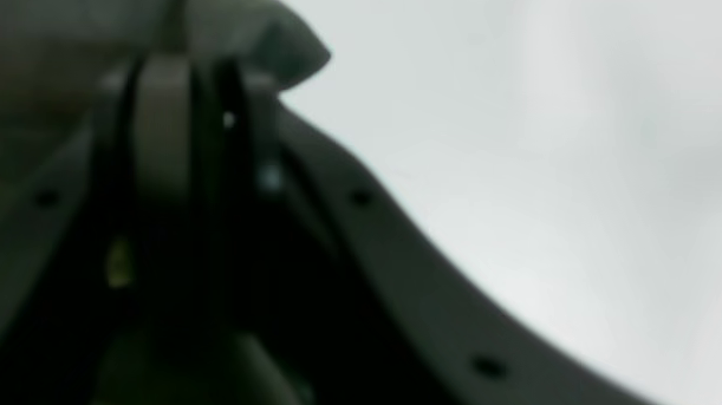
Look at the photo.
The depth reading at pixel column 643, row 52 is 6.8 inches.
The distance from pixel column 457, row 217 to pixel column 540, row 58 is 1.7 inches.
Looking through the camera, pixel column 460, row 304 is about 2.8 inches away.
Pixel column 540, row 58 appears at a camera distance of 6.7 inches.
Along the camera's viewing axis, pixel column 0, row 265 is 2.6 inches out.
